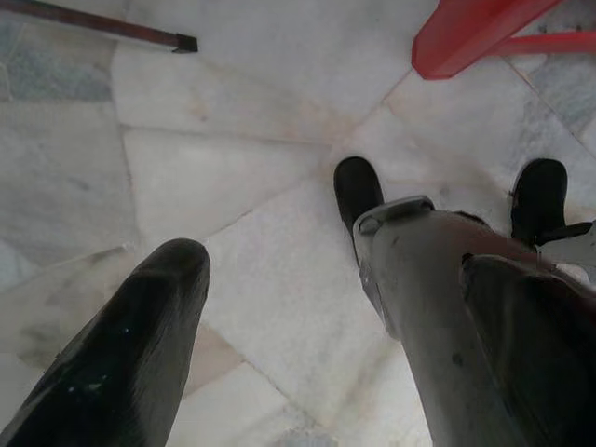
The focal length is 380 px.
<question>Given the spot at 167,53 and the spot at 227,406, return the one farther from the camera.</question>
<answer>spot at 227,406</answer>
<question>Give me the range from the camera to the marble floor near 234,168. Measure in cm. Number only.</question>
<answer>60.9</answer>
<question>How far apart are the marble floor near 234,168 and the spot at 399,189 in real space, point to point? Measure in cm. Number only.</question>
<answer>26.8</answer>
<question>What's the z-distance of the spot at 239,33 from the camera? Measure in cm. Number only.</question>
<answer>57.3</answer>
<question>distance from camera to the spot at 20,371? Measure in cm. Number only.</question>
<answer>68.3</answer>
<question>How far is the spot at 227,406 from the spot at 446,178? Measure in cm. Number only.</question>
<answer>54.7</answer>
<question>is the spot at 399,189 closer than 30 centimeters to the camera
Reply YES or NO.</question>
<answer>NO</answer>
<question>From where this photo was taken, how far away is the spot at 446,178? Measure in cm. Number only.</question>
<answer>60.2</answer>
